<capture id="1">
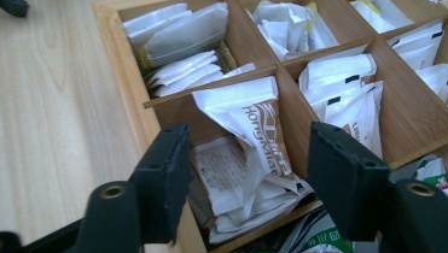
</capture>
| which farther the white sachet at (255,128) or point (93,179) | Point (93,179). |
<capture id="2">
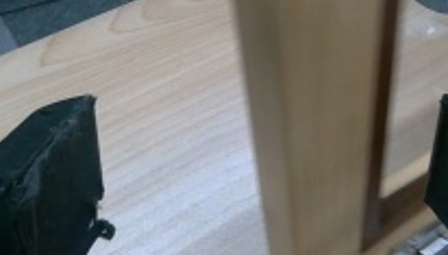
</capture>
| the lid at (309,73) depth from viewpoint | 67 mm. |
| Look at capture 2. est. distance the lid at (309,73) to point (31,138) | 49 mm. |
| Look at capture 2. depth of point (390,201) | 112 mm. |
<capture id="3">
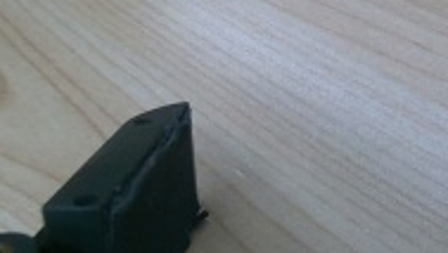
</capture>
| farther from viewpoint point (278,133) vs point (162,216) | Point (278,133). |
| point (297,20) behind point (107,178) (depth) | 56 mm. |
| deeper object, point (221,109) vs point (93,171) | Point (221,109). |
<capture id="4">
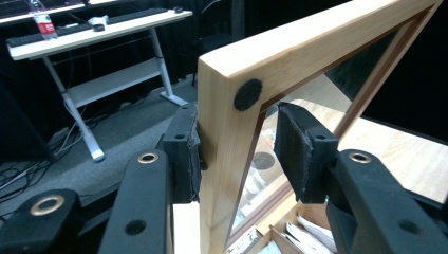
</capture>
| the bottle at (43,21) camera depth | 1249 mm. |
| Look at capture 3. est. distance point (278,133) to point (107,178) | 50 mm. |
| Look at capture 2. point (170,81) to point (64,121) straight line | 158 mm. |
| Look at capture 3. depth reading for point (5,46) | 135 mm. |
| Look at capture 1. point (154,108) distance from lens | 122 mm. |
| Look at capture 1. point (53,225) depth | 162 mm. |
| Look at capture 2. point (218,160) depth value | 220 mm. |
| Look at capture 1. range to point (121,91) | 125 mm. |
